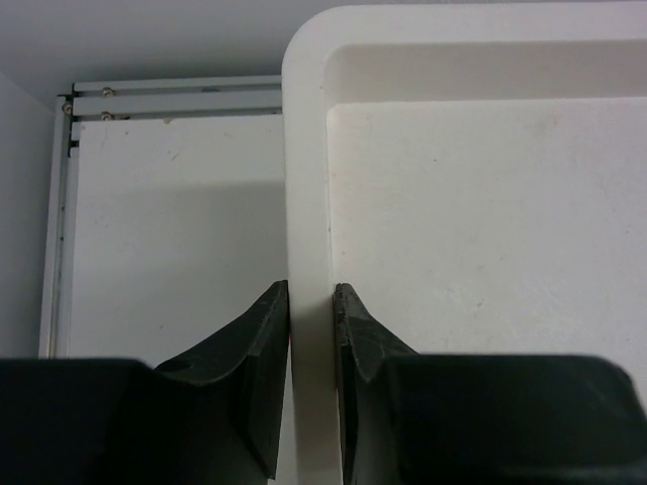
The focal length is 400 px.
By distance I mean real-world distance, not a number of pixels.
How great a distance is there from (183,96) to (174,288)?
0.211m

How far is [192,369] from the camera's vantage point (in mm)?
70

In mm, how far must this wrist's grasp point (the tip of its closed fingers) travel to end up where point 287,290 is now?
14

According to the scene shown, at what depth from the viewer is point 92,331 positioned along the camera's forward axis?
0.376m

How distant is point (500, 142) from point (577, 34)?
4.4cm

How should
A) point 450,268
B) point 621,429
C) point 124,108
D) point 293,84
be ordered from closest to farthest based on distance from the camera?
point 621,429, point 293,84, point 450,268, point 124,108

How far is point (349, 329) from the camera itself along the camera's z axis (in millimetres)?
96

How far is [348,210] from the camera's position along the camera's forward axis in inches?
6.22

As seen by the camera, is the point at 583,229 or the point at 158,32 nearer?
the point at 583,229

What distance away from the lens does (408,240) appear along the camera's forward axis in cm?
15.8

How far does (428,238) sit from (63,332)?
0.410 metres

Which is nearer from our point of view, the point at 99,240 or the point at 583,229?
the point at 583,229

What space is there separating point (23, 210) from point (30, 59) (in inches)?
6.53

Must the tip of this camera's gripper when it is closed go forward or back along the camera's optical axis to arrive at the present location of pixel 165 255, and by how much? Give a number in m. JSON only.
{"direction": "forward", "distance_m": 0.239}

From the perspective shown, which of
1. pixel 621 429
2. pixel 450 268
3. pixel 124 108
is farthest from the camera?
pixel 124 108

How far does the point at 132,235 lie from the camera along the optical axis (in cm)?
39.1

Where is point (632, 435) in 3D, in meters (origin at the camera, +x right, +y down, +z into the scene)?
(0.024, 0.015, 0.030)

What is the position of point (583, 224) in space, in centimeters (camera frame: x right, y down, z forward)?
(10.6, -1.0, 16.1)

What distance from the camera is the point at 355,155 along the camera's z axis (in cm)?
16.0

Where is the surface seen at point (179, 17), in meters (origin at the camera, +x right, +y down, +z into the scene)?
(-0.141, -0.222, 0.377)

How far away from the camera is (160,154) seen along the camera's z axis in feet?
1.333

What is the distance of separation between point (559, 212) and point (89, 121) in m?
0.443

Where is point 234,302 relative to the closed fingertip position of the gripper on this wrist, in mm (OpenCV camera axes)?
(-83, 37, 233)

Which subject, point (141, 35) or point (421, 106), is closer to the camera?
point (421, 106)

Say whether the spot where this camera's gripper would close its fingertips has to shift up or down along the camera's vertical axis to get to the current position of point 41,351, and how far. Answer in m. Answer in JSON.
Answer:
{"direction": "down", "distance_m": 0.092}

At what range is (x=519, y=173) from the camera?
16.2cm
